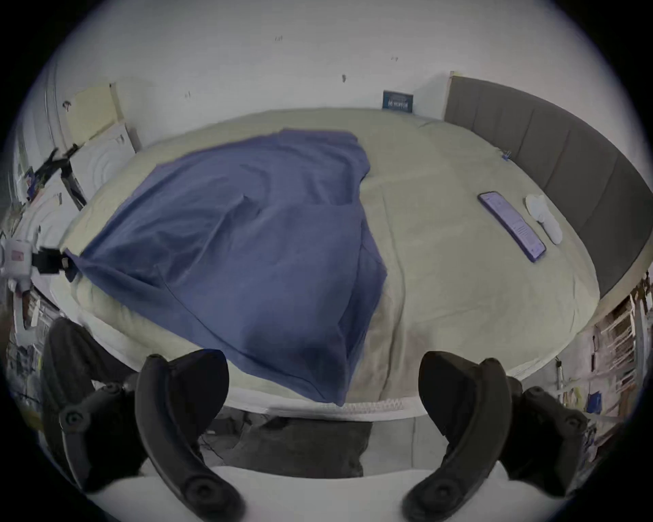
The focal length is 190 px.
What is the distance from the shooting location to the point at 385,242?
211 mm

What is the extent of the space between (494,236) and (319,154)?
32.8 cm

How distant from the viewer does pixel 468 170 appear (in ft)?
1.067

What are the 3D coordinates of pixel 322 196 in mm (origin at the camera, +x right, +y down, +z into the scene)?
(-5, -88, 252)

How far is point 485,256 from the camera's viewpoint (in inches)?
7.74

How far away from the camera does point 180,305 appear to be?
19.5cm

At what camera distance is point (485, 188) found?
11.44 inches

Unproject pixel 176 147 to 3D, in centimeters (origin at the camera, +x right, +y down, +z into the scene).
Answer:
(-66.8, -50.7, 58.6)

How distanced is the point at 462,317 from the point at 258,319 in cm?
19.3

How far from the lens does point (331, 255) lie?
225 millimetres

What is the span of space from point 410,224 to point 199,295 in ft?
0.840

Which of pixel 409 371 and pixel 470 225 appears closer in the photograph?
pixel 409 371

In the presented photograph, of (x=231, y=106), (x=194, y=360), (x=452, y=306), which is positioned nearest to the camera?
(x=194, y=360)

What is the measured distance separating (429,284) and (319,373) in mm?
135

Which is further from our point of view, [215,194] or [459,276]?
[215,194]

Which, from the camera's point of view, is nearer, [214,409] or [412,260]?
[214,409]

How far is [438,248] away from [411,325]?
0.342ft

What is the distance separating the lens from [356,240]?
0.700ft

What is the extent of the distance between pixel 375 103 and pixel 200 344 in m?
1.246

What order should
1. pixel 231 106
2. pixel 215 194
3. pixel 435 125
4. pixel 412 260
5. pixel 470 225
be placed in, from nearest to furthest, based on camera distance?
pixel 412 260, pixel 470 225, pixel 215 194, pixel 435 125, pixel 231 106

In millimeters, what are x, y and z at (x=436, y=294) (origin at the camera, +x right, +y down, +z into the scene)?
(109, 33, 170)

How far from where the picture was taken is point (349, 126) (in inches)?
19.83

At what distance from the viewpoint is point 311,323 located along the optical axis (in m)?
0.153
